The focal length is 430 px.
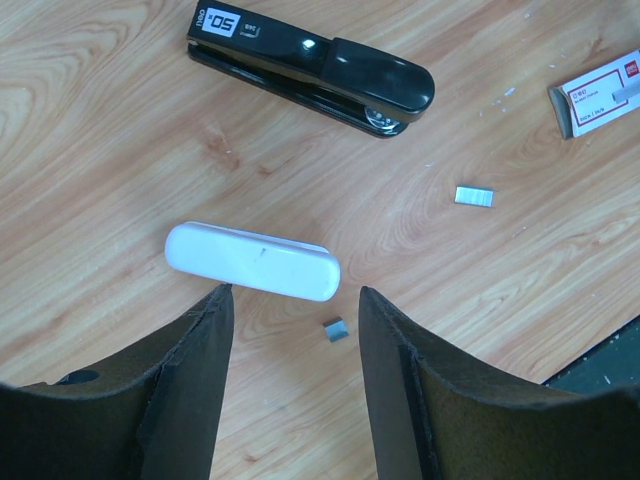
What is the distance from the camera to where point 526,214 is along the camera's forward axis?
0.331 meters

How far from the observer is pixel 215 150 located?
0.930 feet

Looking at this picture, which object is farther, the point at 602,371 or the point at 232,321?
the point at 602,371

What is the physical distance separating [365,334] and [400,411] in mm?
45

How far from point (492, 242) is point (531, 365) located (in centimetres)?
10.6

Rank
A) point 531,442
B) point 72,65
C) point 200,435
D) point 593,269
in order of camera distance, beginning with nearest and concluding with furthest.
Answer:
1. point 531,442
2. point 200,435
3. point 72,65
4. point 593,269

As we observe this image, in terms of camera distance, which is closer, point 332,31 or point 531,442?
point 531,442

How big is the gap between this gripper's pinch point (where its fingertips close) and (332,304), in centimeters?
16.4

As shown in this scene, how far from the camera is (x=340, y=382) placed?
31.8 centimetres

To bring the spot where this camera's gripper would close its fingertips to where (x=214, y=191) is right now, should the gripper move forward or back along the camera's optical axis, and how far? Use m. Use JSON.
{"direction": "forward", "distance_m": 0.137}

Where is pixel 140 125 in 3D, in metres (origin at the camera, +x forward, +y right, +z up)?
(0.273, -0.116, 0.074)

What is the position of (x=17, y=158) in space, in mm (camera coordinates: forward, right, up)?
(261, -191, 51)

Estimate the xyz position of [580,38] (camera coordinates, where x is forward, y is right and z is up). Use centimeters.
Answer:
(32.4, 19.0, 14.7)

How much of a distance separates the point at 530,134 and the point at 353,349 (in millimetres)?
205

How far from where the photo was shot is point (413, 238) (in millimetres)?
316

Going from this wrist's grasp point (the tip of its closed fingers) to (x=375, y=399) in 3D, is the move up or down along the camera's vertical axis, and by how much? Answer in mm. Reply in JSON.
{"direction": "down", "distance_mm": 24}

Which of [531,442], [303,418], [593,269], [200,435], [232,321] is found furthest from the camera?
[593,269]

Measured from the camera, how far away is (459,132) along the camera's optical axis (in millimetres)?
314

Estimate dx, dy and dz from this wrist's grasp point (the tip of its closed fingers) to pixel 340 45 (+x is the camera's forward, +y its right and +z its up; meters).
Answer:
(0.089, 0.020, 0.125)

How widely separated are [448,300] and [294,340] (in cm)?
11.9

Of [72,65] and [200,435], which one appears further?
[72,65]

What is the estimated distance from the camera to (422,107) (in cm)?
24.3

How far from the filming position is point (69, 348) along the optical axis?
279 mm

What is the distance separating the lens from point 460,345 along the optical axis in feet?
1.092

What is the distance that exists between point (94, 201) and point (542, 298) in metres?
0.333

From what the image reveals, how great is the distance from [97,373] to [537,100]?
34.2 centimetres

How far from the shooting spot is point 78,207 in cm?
27.1
